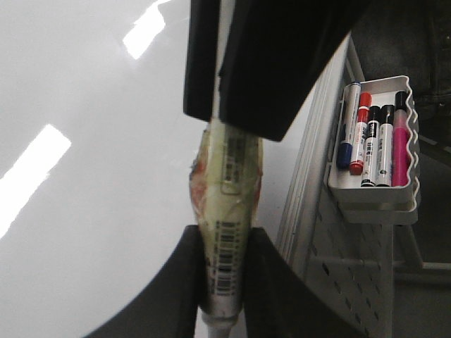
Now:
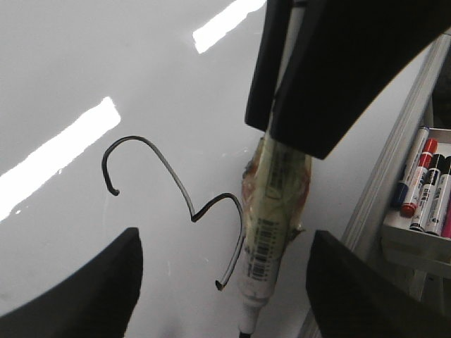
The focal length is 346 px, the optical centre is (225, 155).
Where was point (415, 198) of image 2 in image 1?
[360, 154]
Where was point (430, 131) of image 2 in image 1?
[361, 85]
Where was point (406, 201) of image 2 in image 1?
[353, 159]
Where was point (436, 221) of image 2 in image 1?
[384, 172]
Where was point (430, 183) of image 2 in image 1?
[372, 136]
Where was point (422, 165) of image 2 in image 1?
[361, 120]
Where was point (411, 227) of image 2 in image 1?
[362, 184]
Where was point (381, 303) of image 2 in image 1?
on the gripper
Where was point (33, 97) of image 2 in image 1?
out of view
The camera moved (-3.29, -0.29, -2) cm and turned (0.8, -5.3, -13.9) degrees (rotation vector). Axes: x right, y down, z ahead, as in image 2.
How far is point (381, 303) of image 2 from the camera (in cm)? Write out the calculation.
In image 1: it moves with the camera, so can't triangulate
Depth ≈ 7.5 cm
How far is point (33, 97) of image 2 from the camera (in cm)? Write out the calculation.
In image 1: out of view, so can't triangulate
Depth ≈ 20.2 cm
